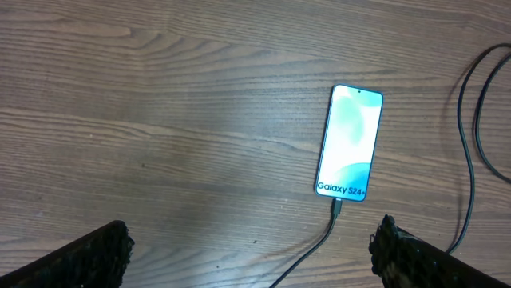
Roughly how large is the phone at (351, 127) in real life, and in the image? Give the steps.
Physical span ~ 15.6 cm
Edges: (339, 197), (359, 88)
Span in the image = sqrt((359 - 339)**2 + (197 - 88)**2) = 111 px
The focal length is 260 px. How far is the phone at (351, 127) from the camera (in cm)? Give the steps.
Depth = focal length * physical span / span in the image = 260 * 15.6 / 111 = 36.5 cm
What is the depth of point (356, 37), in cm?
37.1
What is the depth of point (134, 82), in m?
0.341
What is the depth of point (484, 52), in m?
0.392
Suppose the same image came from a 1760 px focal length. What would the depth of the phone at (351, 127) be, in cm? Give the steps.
Depth = focal length * physical span / span in the image = 1760 * 15.6 / 111 = 247.4 cm
